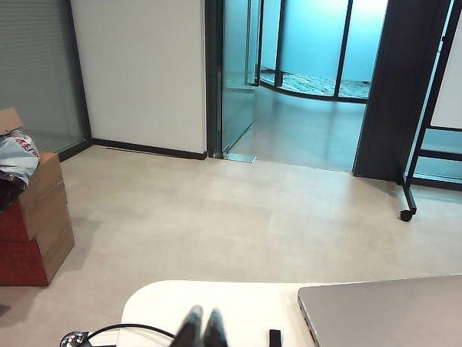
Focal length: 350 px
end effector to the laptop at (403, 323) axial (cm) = 19.7
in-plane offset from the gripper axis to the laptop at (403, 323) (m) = right 0.188, then down 0.235
